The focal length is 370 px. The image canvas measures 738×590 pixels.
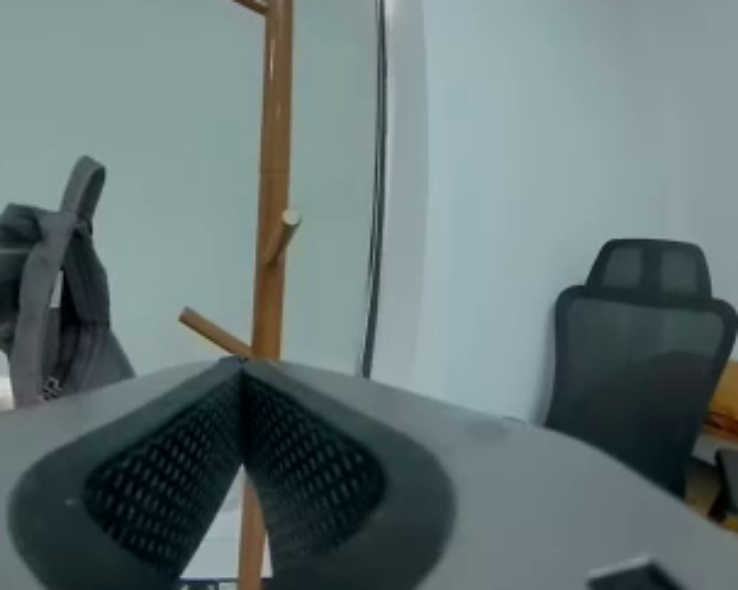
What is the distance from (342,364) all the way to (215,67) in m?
1.076

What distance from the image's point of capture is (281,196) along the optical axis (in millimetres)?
373

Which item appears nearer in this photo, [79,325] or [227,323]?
[79,325]

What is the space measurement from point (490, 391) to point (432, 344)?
304 millimetres

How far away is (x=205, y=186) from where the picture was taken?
0.989 metres

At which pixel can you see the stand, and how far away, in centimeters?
(283, 186), 37.2 centimeters

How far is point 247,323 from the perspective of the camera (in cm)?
114.0

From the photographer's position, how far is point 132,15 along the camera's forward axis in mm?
754

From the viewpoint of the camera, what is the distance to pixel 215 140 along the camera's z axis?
968mm

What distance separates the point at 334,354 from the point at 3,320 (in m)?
1.114

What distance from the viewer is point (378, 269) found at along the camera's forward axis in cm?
126.3

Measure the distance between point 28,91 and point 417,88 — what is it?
121.9 cm

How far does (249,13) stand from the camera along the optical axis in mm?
914

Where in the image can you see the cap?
[57, 291]

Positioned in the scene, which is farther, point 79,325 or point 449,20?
point 449,20

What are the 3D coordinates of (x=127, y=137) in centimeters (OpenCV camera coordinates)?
(-69.8, -44.3, 85.2)

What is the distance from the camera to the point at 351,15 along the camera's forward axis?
1.061 m

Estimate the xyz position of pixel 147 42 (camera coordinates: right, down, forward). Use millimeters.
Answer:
(-646, -759, 800)

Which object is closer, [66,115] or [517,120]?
[66,115]
